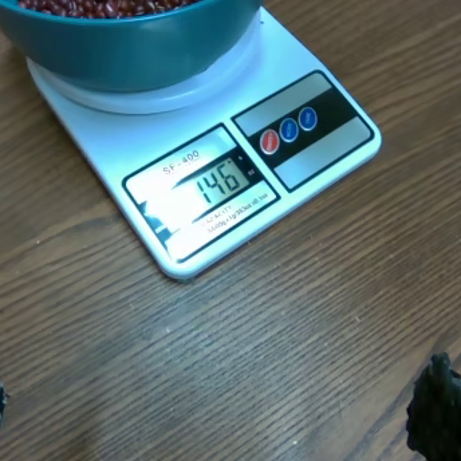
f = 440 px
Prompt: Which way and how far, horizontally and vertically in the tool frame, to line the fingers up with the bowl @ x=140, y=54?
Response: left by 3.2 centimeters; up by 5.9 centimeters

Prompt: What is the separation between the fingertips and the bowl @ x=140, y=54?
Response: 14.6 centimeters

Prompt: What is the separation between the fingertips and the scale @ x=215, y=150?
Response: 16.7 centimeters

